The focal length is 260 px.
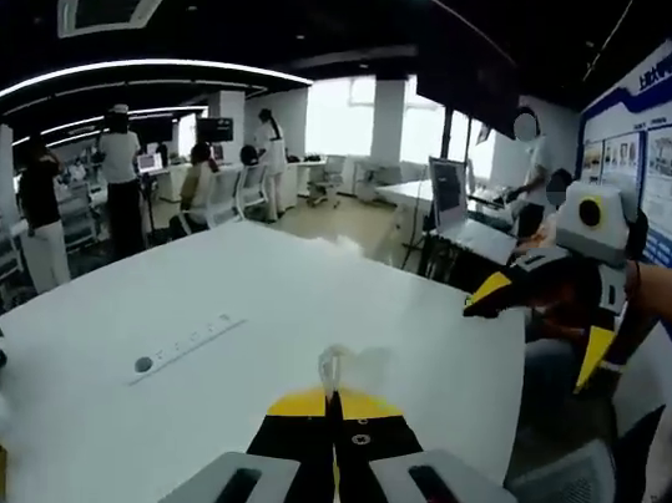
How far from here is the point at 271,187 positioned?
3.538 meters

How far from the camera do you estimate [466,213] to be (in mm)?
990

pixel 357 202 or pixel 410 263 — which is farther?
pixel 357 202

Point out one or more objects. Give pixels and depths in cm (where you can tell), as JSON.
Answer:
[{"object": "power strip", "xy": [183, 344], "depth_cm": 43.6}, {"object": "white table", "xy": [115, 402]}]

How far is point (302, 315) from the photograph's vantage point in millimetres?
565

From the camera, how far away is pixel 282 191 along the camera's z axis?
3921mm

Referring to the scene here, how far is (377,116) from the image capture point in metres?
4.644

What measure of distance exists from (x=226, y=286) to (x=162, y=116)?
3.172 metres

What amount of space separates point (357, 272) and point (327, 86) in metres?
5.560

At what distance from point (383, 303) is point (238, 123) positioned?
22.262 feet

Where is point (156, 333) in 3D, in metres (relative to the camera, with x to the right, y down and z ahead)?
(-0.386, 0.170, 0.451)

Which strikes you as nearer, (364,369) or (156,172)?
(364,369)

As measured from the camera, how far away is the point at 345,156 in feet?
16.004

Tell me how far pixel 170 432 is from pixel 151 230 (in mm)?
3664

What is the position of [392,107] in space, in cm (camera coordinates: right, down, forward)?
(107.7, -277.5, 445.9)

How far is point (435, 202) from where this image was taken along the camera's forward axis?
787 mm

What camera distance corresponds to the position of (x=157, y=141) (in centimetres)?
254.0

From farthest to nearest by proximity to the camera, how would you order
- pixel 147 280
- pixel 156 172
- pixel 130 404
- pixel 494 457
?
pixel 156 172 > pixel 147 280 > pixel 130 404 > pixel 494 457
